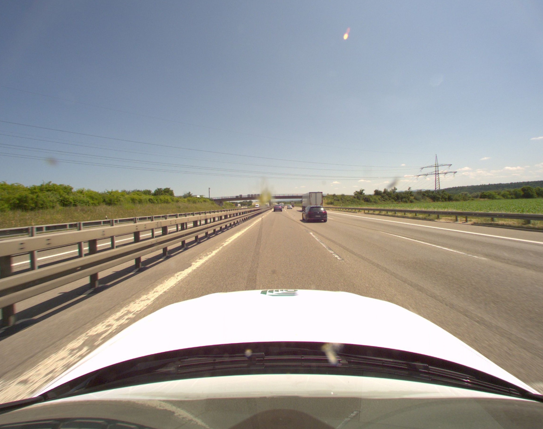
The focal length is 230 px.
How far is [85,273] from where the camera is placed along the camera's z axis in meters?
3.72

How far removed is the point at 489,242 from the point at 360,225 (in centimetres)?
775

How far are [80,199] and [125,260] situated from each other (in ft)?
138

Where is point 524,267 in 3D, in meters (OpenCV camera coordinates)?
(5.70, 1.18, 5.07)

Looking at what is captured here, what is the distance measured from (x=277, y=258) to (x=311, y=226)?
975cm

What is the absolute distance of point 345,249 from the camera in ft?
24.6

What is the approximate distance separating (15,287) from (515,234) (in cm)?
1576

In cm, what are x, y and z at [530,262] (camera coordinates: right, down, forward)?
(623, 114, 541)

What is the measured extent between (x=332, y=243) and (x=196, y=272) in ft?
17.5

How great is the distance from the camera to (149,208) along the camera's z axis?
5268cm

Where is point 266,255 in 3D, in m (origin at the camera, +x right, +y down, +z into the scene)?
(-0.15, 1.20, 6.97)

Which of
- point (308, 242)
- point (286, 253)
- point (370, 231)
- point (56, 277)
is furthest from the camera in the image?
point (370, 231)

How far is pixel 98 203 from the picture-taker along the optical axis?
4014 centimetres

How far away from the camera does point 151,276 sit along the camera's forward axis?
508 centimetres

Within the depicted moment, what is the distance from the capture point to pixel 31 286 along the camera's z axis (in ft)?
9.75

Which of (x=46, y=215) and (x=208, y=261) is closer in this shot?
(x=208, y=261)

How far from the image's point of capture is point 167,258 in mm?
6834

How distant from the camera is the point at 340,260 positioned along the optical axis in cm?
607

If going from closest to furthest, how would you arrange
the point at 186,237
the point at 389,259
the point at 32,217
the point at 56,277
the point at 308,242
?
the point at 56,277 < the point at 389,259 < the point at 186,237 < the point at 308,242 < the point at 32,217

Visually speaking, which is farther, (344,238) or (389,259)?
(344,238)

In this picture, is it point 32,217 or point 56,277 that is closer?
point 56,277

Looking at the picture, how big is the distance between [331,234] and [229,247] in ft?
17.9

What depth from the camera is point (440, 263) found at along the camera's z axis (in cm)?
550
